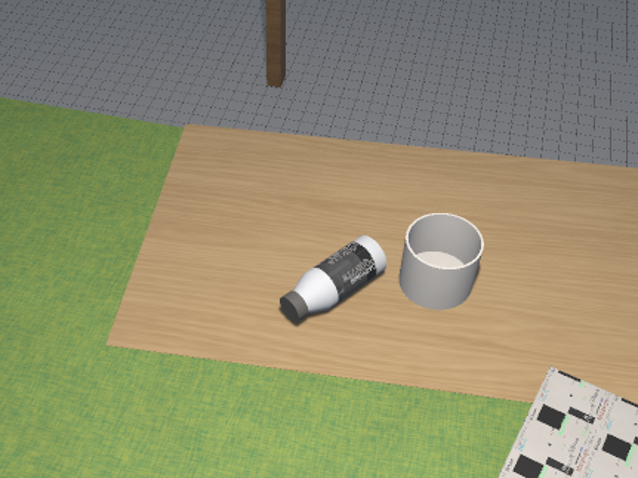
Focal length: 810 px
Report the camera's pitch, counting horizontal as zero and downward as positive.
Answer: 47°
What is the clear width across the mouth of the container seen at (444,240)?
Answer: 7.4 centimeters
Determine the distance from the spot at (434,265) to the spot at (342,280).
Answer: 9.3 centimeters
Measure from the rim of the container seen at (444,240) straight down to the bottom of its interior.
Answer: 5.8 centimeters
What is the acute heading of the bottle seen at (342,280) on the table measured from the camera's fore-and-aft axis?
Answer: 46°
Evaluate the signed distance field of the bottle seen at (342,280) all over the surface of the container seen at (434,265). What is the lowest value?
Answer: 1.5 centimeters
